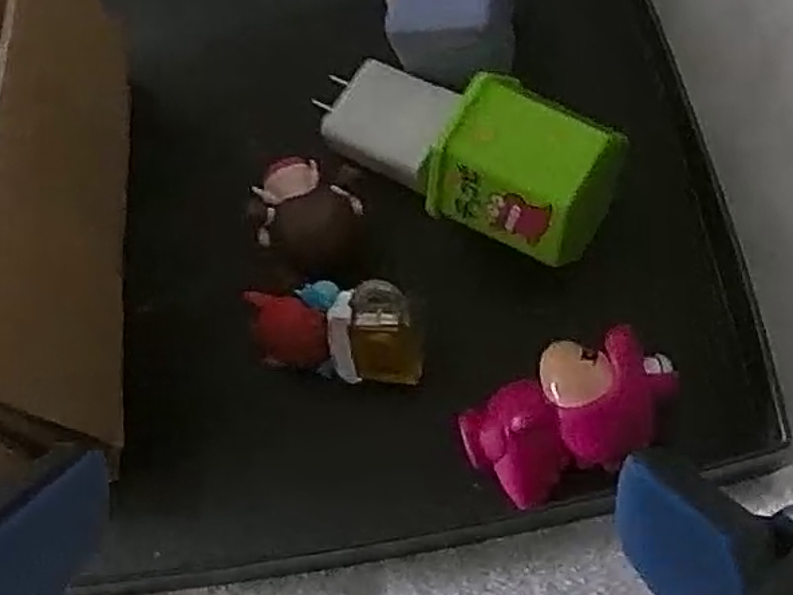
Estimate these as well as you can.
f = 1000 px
Hooking the pink toy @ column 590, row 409 and towing it leftward across the picture would take it which way, toward the centre or away from the centre?
1) away from the centre
2) toward the centre
2
If this image were displayed normally, would the pink toy show up on the left or right half?
1) left
2) right
2
